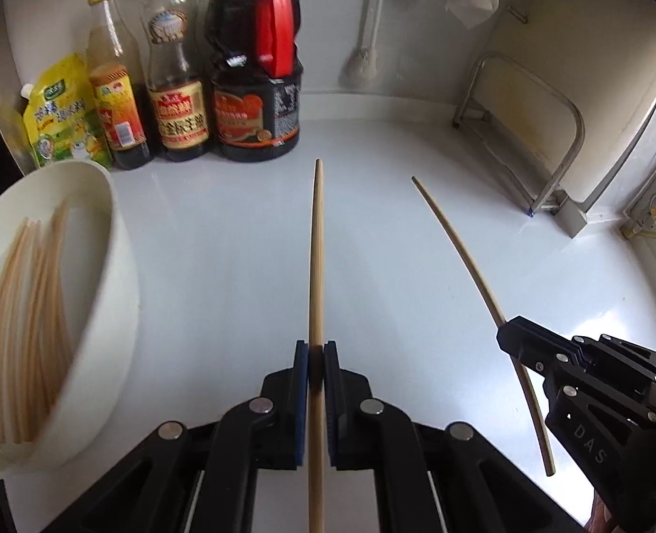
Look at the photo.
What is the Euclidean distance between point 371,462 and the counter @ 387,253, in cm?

approx 21.0 cm

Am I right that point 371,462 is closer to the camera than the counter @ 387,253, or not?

yes

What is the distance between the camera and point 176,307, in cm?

It's about 20.4 cm away.

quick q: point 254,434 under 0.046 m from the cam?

no

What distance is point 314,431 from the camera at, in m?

About 0.107 m.

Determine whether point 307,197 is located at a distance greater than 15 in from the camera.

no

